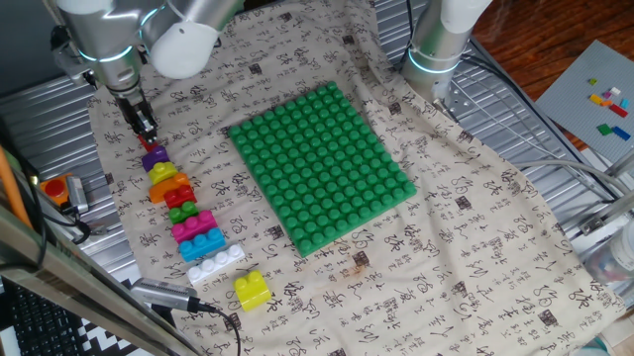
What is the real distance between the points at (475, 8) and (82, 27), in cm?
72.5
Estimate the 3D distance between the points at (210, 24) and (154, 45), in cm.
9.9
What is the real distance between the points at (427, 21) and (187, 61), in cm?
52.2
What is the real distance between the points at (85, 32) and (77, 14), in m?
0.038
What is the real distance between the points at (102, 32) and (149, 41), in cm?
9.5
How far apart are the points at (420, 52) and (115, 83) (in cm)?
65.7
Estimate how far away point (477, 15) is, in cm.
93.8
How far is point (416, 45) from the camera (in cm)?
104.8
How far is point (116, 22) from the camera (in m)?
0.761
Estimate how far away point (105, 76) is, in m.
0.864
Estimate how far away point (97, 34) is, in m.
0.773
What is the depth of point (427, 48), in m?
1.024
